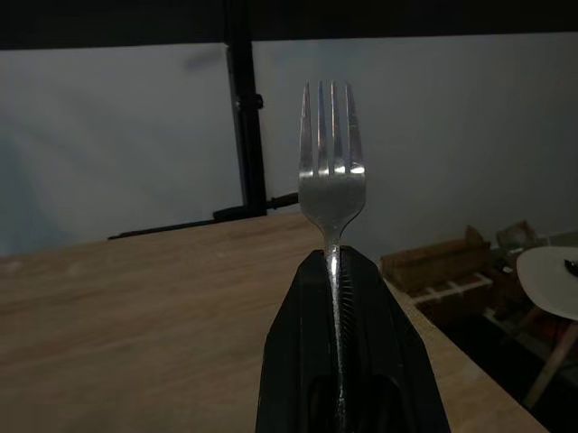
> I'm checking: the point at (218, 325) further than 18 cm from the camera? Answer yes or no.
Yes
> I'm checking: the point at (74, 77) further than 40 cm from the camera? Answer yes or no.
Yes
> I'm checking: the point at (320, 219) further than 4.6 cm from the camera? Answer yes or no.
Yes
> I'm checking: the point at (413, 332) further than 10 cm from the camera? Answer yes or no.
No
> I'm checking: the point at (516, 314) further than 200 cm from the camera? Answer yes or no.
No
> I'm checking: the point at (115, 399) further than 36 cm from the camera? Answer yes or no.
No
